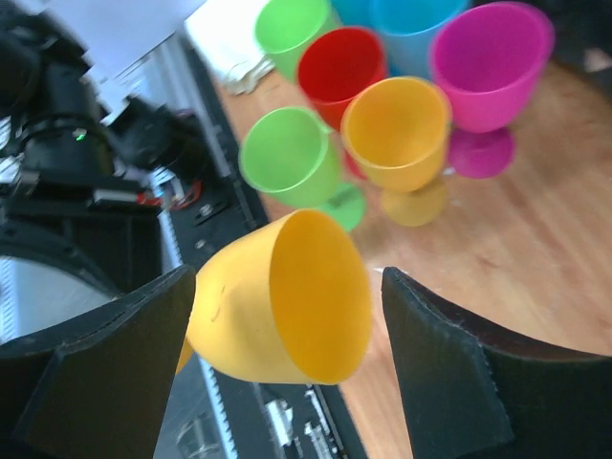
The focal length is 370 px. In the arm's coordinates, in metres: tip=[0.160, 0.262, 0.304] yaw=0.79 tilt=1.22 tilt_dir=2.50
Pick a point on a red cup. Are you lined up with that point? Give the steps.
Red cup: pixel (342, 62)
Going straight down, the gripper lands at: (322, 292)
Offset right in the image: about -0.013 m, ignoring height (the point only appears right of the landing spot because of the viewpoint)
Offset up in the image: about 0.249 m
Image right, in the arm's axes = (cos(yaw), sin(yaw)) = (cos(0.79), sin(0.79)) = (0.704, 0.710)
Image up, in the arm's axes = (-sin(yaw), cos(yaw)) = (-0.710, 0.704)
Move = offset right * image right + offset up * image up = -0.013 * (0.704, 0.710) + 0.249 * (-0.710, 0.704) = (-0.186, 0.166) m
New position = tip + move = (0.160, 0.262) + (-0.186, 0.166) = (-0.026, 0.428) m
Distance to move = sqrt((-0.186)^2 + 0.166^2) = 0.249 m
Lined up (within 0.02 m)? 0.249 >= 0.02, so no
